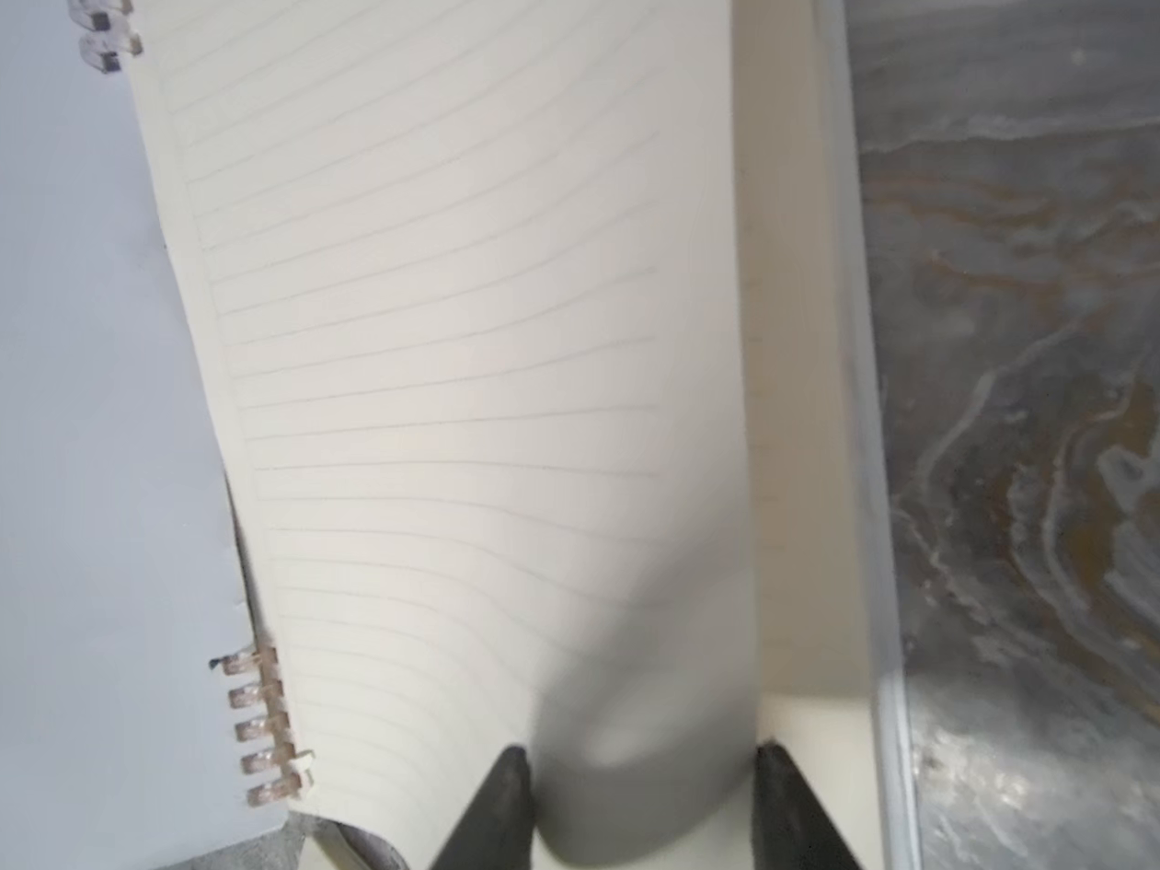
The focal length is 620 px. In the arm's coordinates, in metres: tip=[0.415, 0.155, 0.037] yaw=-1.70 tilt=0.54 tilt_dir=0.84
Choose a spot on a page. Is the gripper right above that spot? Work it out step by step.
Page: at (431, 79)
Spot straight below the gripper: (718, 686)
Offset right in the picture ≈ -0.045 m
Offset up in the picture ≈ 0.103 m
Picture right, in the arm's axes = (cos(yaw), sin(yaw)) = (cos(-1.70), sin(-1.70)) = (-0.129, -0.992)
Picture up, in the arm's axes = (-sin(yaw), cos(yaw)) = (0.992, -0.129)
Move = offset right · picture right + offset up · picture up = -0.045 · (-0.129, -0.992) + 0.103 · (0.992, -0.129) = (0.108, 0.031) m
Goal = tip + move = (0.415, 0.155) + (0.108, 0.031) = (0.523, 0.186) m
Length of the move = √(0.108² + 0.031²) = 0.112 m
Lined up (within 0.02 m)? 0.112 ≥ 0.02, so no
